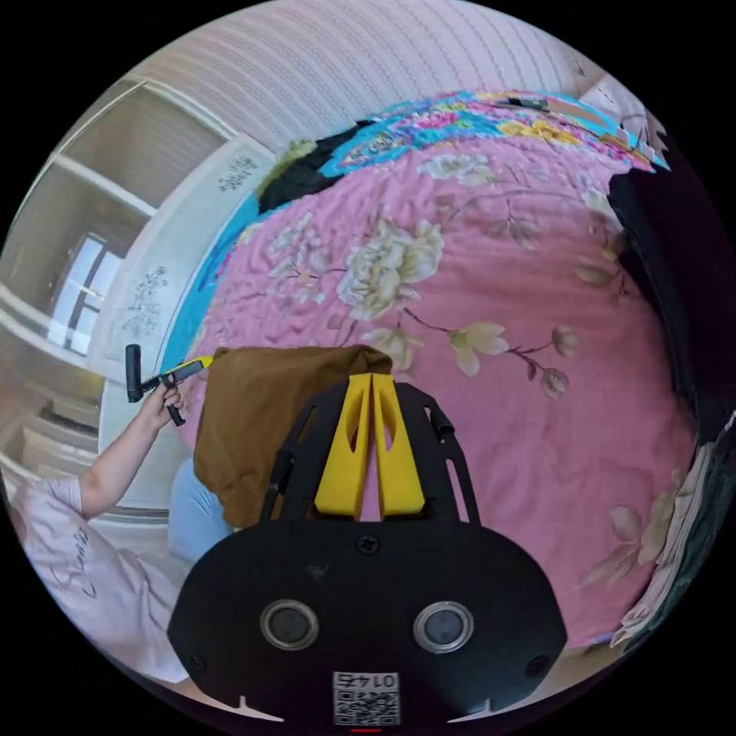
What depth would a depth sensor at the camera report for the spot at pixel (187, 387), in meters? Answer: Approximately 0.509m.
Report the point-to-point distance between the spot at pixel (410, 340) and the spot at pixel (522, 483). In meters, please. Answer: Approximately 0.166m.
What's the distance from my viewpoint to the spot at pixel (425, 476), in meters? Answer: Approximately 0.065m.
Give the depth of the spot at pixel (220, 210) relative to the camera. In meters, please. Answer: Approximately 0.903m.
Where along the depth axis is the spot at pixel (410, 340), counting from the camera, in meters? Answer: Approximately 0.215m.
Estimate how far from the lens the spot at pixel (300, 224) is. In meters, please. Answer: Approximately 0.424m.
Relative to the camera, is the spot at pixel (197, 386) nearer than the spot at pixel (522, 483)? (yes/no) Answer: No.
